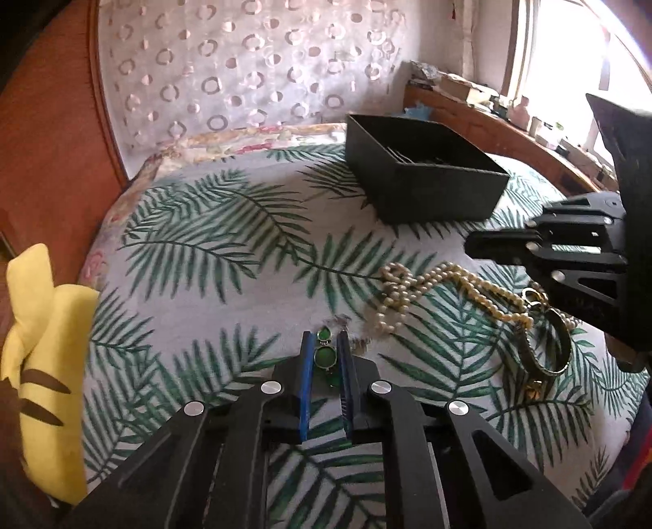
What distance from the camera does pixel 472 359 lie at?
0.126 metres

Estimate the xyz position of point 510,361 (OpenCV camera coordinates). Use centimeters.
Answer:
(11.9, 5.5, 12.3)

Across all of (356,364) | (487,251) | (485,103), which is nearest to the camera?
(356,364)

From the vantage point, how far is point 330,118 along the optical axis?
177.9 centimetres

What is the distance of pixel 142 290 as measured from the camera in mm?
147

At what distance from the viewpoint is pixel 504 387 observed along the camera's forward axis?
0.370 ft

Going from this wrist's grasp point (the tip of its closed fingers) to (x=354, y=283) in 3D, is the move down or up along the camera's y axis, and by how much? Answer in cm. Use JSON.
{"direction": "up", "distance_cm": 3.1}

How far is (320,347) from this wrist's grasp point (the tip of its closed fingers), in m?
0.007

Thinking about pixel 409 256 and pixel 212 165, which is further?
pixel 212 165

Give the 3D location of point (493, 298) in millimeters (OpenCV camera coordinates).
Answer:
(123, 15, 154)

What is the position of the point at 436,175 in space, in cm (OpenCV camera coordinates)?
(8.1, -7.4, 16.1)

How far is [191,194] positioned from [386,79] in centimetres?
216.0

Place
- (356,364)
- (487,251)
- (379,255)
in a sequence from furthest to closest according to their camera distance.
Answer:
(379,255)
(487,251)
(356,364)

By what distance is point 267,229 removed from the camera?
189 mm

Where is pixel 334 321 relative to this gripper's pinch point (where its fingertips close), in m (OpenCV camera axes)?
(0.005, -0.010, 0.011)

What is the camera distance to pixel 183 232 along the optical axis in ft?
0.611

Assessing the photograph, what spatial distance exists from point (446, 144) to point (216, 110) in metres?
1.891

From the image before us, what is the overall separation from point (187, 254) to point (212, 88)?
1908 mm

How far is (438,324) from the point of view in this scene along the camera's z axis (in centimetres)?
14.2

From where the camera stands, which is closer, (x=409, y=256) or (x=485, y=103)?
(x=409, y=256)

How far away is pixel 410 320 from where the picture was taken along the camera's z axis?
0.143 m

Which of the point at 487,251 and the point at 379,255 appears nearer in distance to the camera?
the point at 487,251

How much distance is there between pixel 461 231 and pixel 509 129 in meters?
1.469

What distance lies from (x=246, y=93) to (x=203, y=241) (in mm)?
1894

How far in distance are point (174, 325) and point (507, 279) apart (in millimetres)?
246

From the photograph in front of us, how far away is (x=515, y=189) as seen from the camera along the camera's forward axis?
0.276 meters

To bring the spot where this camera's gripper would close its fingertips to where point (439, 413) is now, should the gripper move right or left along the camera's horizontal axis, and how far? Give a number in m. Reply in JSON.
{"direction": "right", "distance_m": 0.038}
